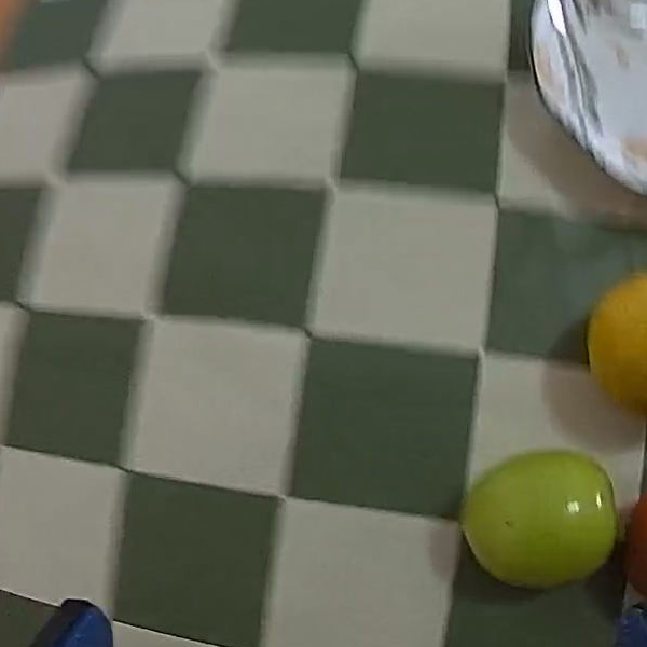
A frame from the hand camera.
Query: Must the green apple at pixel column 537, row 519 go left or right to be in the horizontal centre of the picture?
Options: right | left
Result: left
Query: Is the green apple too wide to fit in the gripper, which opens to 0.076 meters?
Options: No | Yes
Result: No
